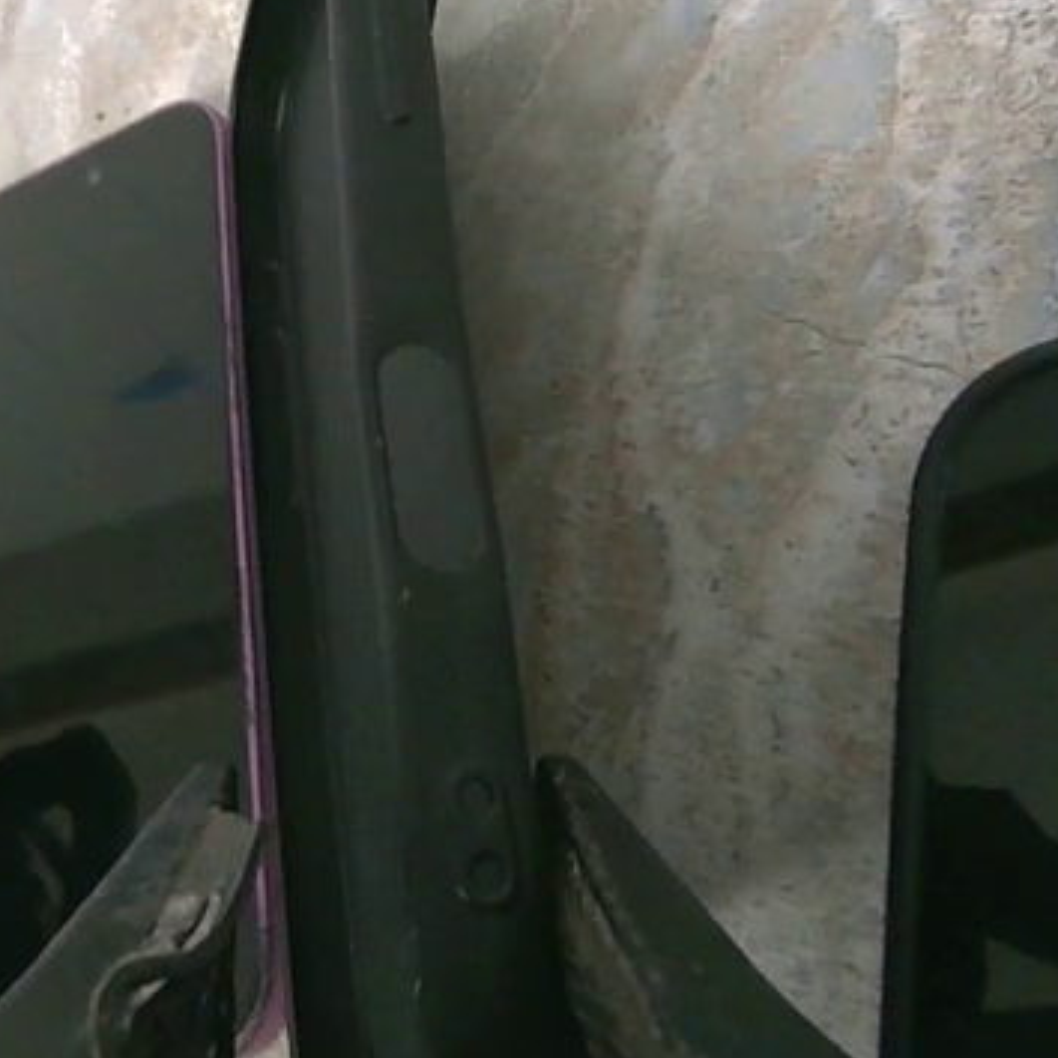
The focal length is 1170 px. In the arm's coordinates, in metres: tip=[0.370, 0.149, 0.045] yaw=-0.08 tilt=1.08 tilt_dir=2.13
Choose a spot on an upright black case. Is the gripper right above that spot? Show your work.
Upright black case: at (366, 425)
Spot straight below the gripper: (653, 818)
Error right in the image ≈ 0.012 m (measured parallel to the ground, though from here the point appears left of the landing spot)
Error up in the image ≈ 0.028 m
Image right, in the arm's axes = (cos(yaw), sin(yaw)) = (cos(-0.08), sin(-0.08)) = (0.997, -0.080)
Image up, in the arm's axes = (-sin(yaw), cos(yaw)) = (0.080, 0.997)
Move = error right × image right + error up × image up = 0.012 × (0.997, -0.080) + 0.028 × (0.080, 0.997) = (0.014, 0.027) m
New position = tip + move = (0.370, 0.149) + (0.014, 0.027) = (0.384, 0.176) m
Length of the move = √(0.014² + 0.027²) = 0.030 m
Lined up (within 0.02 m)? 0.030 ≥ 0.02, so no
